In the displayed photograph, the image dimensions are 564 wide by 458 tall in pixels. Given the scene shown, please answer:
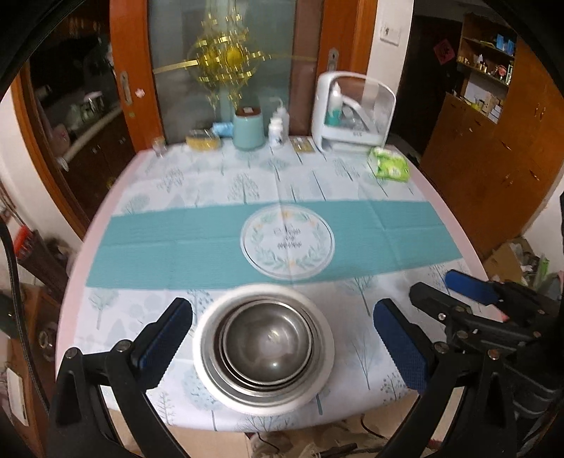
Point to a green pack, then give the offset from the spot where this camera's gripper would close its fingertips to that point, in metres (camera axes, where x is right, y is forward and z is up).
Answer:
[390, 167], offset (0.360, 0.492, 0.269)

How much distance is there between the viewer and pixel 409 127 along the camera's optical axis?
8.233ft

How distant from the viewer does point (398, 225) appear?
0.518 metres

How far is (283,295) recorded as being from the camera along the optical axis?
372 mm

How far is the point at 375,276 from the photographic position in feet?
1.385

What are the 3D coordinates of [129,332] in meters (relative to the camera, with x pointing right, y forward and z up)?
(-0.291, 0.314, -0.179)

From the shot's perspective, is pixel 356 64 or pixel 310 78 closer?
pixel 356 64

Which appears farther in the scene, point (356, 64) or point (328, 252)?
point (356, 64)

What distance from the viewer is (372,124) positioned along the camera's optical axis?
618mm

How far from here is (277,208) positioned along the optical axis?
1.738 ft

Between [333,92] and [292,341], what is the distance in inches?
26.70

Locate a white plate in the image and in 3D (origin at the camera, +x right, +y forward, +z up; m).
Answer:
[326,347], at (0.074, 0.315, -0.176)

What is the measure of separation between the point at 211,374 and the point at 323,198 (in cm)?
47.8

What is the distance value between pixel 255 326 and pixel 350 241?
305 mm

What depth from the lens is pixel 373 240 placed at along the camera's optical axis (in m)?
0.482

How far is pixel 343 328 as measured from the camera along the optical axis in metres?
0.353

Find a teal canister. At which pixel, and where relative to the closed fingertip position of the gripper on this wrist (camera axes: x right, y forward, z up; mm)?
(249, 130), offset (-105, 518, 392)

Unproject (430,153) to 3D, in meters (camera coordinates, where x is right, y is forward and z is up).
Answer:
(1.613, 1.797, 0.929)

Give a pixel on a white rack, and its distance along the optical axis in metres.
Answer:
(353, 113), 0.578 metres

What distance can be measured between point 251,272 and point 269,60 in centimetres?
71.0

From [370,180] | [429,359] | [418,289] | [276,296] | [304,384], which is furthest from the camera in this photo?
[370,180]
